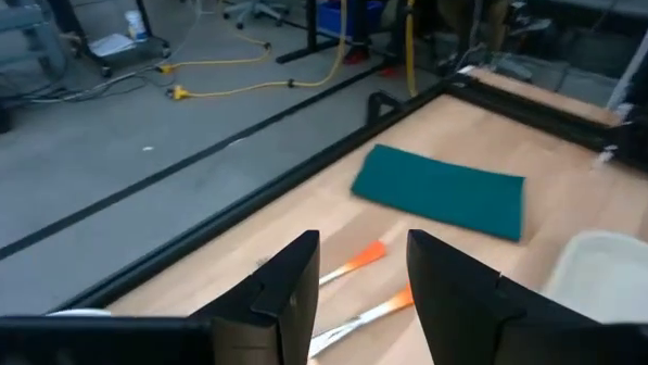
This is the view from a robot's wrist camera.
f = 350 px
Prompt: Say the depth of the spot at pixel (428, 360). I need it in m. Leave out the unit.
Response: 0.34

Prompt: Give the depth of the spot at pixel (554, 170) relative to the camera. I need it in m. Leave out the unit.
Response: 0.57

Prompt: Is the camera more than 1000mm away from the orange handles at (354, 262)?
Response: no

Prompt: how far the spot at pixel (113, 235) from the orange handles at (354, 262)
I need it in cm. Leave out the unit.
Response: 151

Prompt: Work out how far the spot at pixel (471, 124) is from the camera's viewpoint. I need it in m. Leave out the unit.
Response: 0.67

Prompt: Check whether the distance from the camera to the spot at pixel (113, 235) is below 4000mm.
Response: yes

